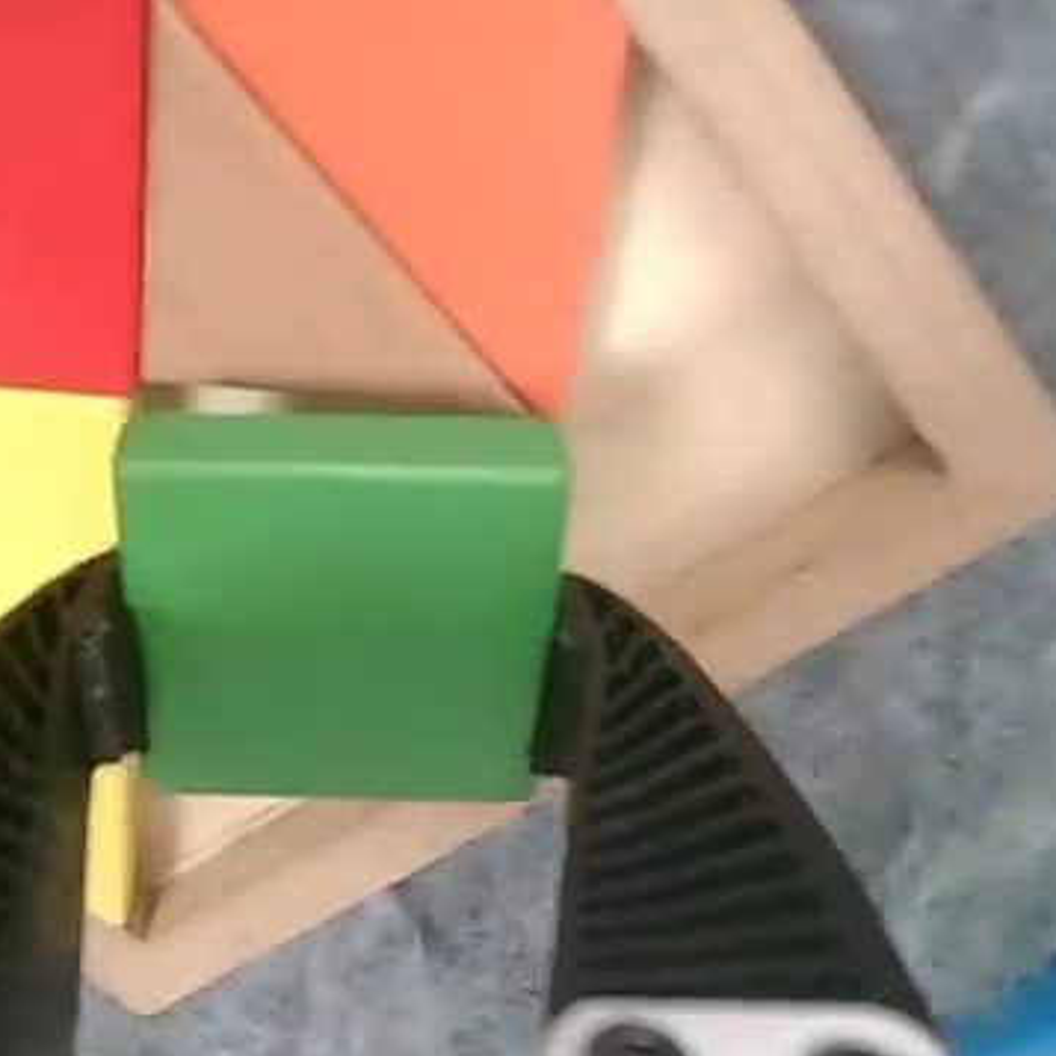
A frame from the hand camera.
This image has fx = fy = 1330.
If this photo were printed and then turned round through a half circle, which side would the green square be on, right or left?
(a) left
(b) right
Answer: (b)
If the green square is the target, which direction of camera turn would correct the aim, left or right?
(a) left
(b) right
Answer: (a)
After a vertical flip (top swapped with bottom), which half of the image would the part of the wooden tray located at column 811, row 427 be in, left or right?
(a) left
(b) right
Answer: (b)
